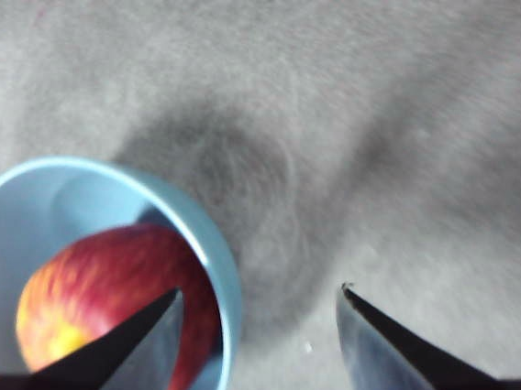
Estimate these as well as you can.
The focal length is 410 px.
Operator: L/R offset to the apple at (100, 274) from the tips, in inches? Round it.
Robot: Left 2 inches.
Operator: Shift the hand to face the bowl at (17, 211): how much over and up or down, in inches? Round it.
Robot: Left 4 inches, up 0 inches.
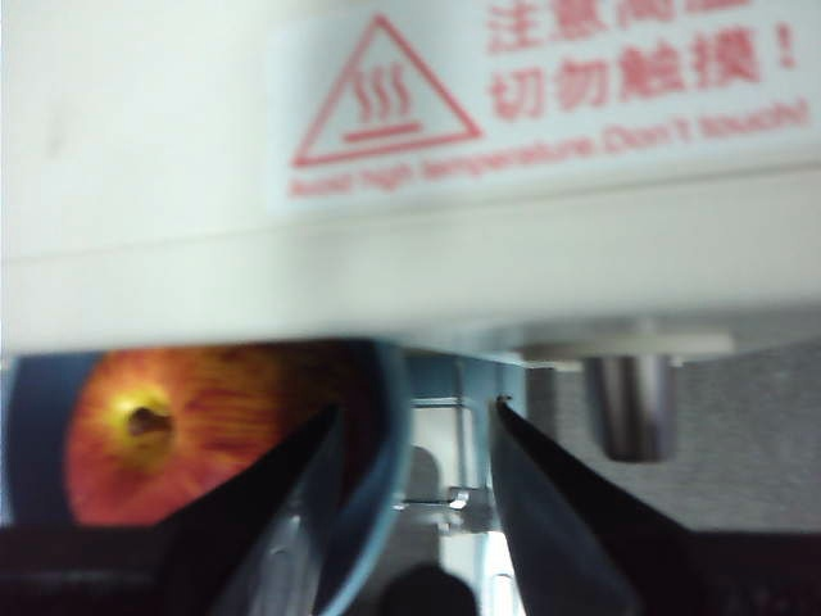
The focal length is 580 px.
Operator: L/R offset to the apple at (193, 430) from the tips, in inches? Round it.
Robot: Left 2 inches.
